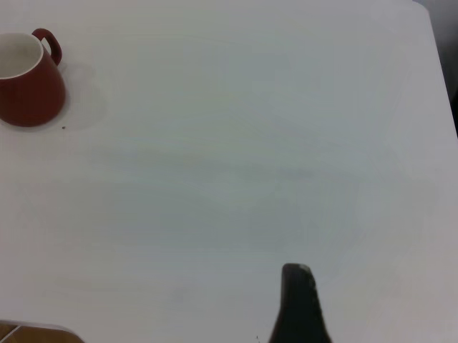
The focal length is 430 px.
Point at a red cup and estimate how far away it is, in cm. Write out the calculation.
Location: (32, 88)
Edges: (32, 33), (32, 126)
Size in pixels = 126 − 33 = 93 px
True size ≈ 11.2 cm
Depth = focal length × true size / size in pixels = 430 × 11.2 / 93 = 51.8 cm
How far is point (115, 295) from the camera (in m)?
0.461
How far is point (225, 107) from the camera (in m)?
0.590
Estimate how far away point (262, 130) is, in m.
0.572
